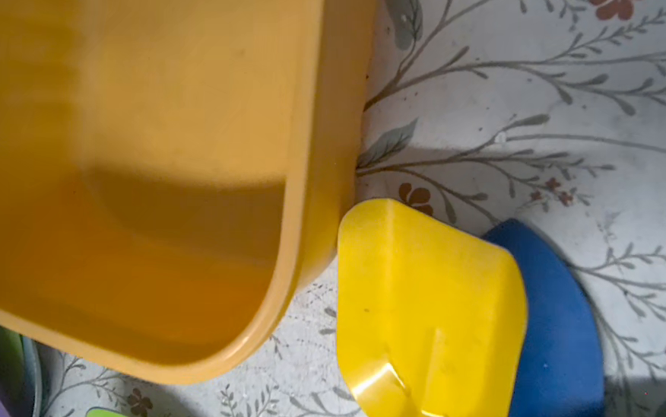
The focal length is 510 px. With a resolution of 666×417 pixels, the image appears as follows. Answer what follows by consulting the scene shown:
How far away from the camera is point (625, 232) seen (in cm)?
15.8

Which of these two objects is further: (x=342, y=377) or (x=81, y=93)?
(x=81, y=93)

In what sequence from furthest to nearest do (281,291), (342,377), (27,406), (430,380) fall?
(27,406), (342,377), (430,380), (281,291)

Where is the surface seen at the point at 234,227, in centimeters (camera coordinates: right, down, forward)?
(-4.0, 0.7, 21.9)

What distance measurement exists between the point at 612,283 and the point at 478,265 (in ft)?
0.163

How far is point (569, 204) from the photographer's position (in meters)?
0.164

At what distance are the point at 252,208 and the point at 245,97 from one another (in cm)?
4.2

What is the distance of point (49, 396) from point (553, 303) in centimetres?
26.3

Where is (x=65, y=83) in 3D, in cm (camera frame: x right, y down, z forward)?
(-12.1, -5.3, 24.3)

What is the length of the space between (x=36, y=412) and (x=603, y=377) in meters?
0.268

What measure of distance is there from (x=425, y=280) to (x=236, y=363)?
0.064m

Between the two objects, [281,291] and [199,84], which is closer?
[281,291]

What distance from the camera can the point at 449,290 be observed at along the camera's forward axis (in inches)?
6.43

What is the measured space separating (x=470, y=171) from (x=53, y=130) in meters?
0.189

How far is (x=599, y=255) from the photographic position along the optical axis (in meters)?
0.162

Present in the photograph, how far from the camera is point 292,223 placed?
5.55 inches

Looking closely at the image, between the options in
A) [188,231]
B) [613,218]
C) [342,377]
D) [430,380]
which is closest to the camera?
[613,218]

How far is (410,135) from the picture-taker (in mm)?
185

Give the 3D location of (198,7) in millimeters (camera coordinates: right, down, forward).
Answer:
(-55, -78, 217)

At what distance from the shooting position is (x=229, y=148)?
0.713 feet

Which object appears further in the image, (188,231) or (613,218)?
(188,231)

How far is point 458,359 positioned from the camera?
6.73 inches

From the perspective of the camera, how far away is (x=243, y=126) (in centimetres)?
21.4
